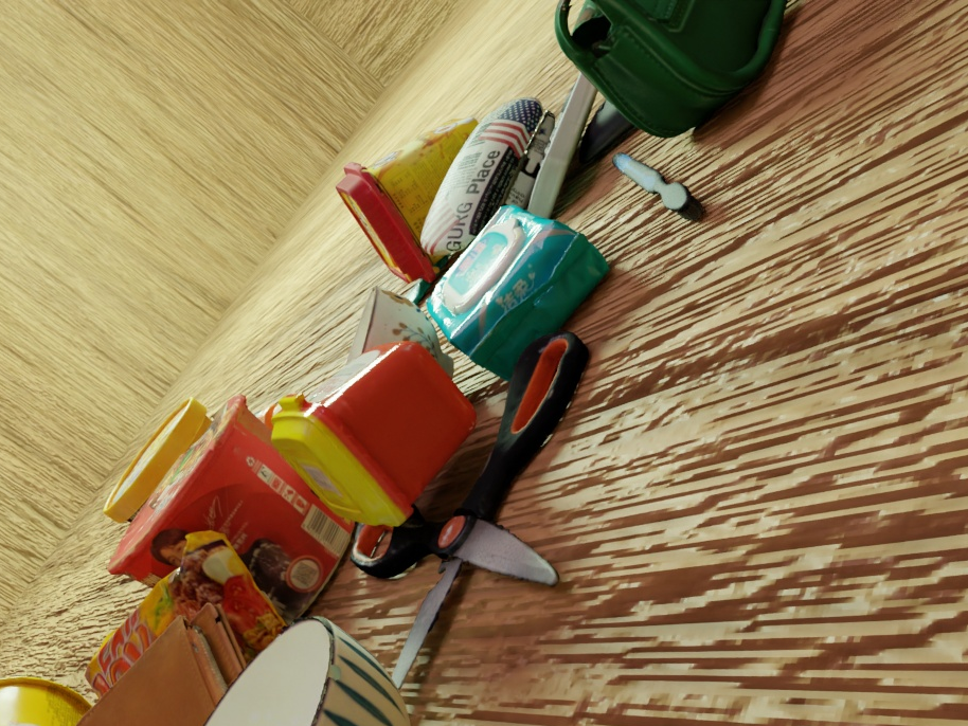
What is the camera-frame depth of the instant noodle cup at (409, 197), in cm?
84.6
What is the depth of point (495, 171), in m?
0.709
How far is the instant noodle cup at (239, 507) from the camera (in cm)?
62.2
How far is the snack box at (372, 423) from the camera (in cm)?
50.1
